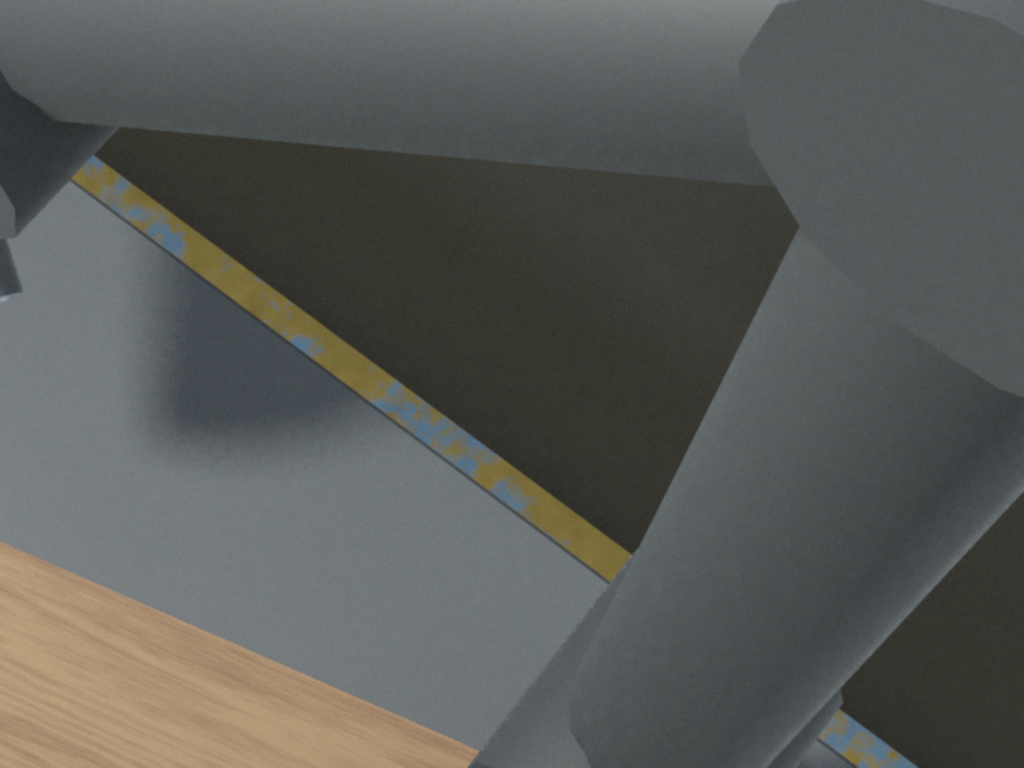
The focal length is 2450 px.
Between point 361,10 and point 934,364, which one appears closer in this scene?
point 934,364

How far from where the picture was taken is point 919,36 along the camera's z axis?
0.972 feet

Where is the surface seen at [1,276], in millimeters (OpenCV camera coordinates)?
(-170, -36, 814)

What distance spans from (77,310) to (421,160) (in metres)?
0.664

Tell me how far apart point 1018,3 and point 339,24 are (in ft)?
0.537

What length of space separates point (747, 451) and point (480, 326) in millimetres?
1326

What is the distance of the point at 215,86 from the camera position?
18.16 inches

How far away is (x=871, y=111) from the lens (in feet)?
1.037

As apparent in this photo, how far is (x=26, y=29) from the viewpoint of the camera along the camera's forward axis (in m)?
0.500

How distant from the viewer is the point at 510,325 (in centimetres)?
175.4

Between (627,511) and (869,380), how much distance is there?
1.479m

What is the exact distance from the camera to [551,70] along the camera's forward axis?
0.385 m

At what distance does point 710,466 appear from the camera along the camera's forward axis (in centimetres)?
49.9

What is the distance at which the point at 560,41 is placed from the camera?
0.380 m

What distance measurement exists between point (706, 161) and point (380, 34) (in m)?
0.068

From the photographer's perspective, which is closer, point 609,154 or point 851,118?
point 851,118

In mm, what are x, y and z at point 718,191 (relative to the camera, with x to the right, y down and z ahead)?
(117, -109, 1387)

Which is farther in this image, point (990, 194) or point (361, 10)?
point (361, 10)

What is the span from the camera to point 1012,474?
0.432 metres

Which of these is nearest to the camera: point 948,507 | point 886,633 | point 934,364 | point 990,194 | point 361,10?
point 990,194

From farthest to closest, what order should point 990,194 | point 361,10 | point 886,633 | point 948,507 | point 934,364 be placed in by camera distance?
1. point 886,633
2. point 948,507
3. point 361,10
4. point 934,364
5. point 990,194

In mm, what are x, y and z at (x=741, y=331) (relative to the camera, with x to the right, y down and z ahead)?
(141, -32, 1505)
